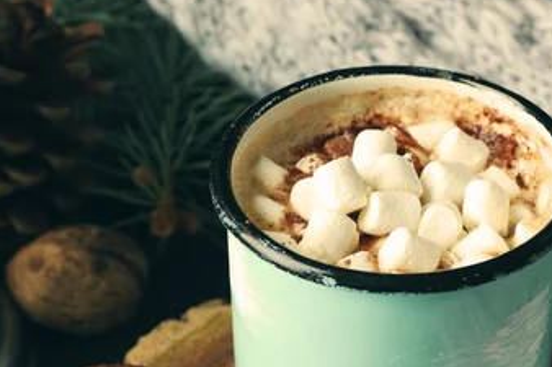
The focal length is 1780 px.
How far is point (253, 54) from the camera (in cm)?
52.7
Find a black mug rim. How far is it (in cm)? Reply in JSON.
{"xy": [369, 278], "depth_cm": 37.8}
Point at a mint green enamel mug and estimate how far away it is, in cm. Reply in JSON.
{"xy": [414, 335], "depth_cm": 38.9}
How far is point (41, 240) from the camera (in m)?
0.499
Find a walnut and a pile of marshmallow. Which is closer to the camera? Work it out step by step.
Walnut: at (79, 279), depth ≈ 49.9 cm
Pile of marshmallow: at (400, 203), depth ≈ 41.2 cm
Depths: 41.2 < 49.9
Answer: pile of marshmallow
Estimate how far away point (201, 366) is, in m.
0.465
